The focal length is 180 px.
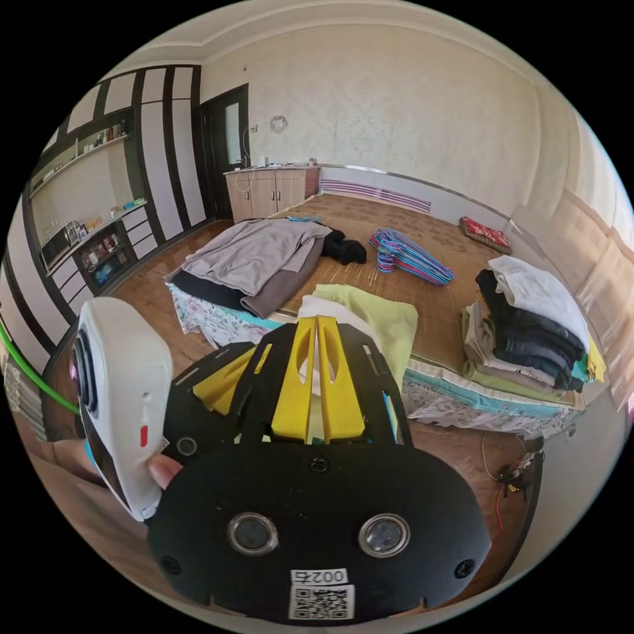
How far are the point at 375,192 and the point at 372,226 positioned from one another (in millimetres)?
1120

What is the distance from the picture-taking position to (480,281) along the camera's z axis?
0.52 meters

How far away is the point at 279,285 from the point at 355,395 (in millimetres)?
642

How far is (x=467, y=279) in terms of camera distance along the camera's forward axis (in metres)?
0.90

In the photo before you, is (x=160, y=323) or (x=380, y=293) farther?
(x=160, y=323)

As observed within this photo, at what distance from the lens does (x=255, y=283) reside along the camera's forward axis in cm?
64.9

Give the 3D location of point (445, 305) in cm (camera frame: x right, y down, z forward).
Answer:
(56.0, -6.3, 71.4)

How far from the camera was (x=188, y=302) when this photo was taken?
784 millimetres

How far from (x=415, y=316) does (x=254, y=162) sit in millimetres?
3139

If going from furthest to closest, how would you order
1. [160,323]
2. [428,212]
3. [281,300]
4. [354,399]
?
1. [428,212]
2. [160,323]
3. [281,300]
4. [354,399]

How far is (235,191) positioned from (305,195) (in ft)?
3.60

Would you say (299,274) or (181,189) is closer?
(299,274)

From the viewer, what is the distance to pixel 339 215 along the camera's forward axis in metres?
1.47

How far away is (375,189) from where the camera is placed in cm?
192.8

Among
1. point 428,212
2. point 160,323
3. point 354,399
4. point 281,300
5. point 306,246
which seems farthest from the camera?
point 428,212

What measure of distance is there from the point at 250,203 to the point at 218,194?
127.3 centimetres

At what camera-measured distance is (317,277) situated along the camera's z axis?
0.78 meters

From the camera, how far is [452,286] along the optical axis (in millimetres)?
823

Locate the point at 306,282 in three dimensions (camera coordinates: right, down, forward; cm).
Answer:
(-5.5, -15.3, 74.8)

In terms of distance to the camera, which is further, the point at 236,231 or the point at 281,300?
the point at 236,231

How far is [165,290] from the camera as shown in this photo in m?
1.64

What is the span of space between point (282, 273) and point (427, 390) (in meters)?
0.68

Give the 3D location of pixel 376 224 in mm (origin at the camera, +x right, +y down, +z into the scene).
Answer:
(463, -771, 1355)
